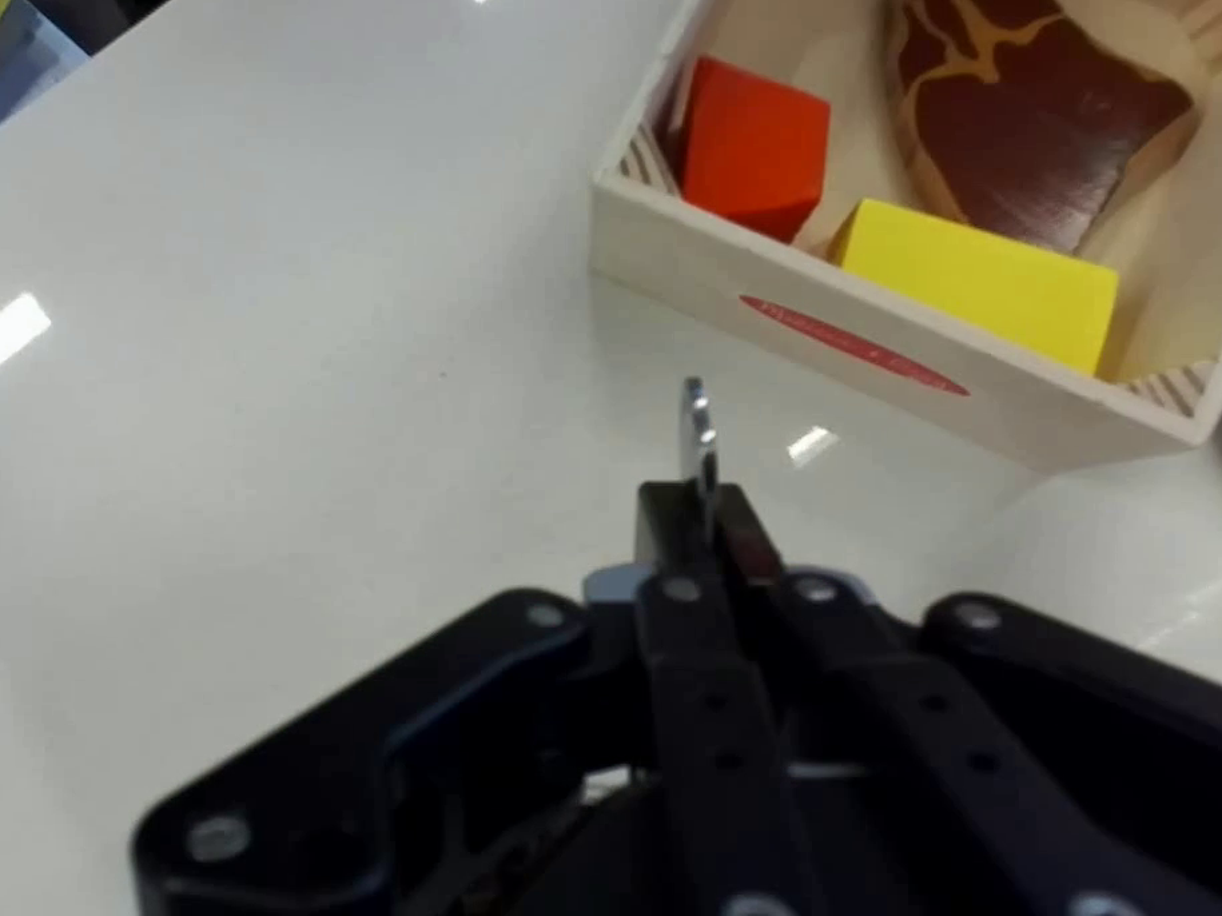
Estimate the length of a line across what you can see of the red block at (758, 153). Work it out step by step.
Actual span ≈ 3.4 cm
Endpoints: (684, 126), (823, 177)
Span in the image = √((823 - 684)² + (177 - 126)²) = 148 px
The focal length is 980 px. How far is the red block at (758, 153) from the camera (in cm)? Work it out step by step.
Depth = focal length × actual span / span in the image = 980 × 3.4 / 148 = 22.5 cm
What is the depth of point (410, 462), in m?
0.263
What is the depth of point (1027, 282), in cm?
22.5
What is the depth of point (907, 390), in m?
0.239
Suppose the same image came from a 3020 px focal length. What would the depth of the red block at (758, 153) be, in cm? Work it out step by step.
Depth = focal length × actual span / span in the image = 3020 × 3.4 / 148 = 69.4 cm
